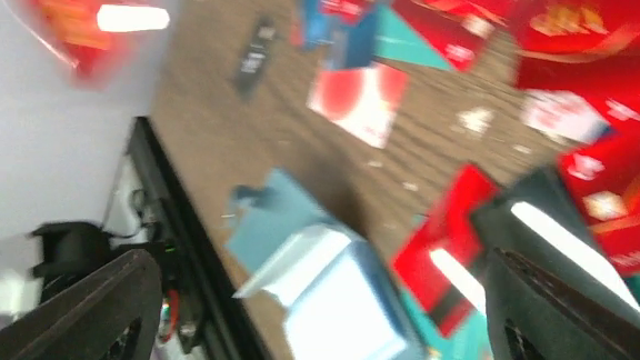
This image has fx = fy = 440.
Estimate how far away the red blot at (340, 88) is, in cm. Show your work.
Physical span ≈ 3.8 cm
Endpoints: (340, 70), (340, 119)
Apparent span = 119 - 70 = 49 px
Distance = focal length · physical span / apparent span = 440 · 3.8 / 49 = 34.1 cm
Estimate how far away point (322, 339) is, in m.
0.294
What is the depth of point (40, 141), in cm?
68.3
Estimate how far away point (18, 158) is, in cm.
68.0
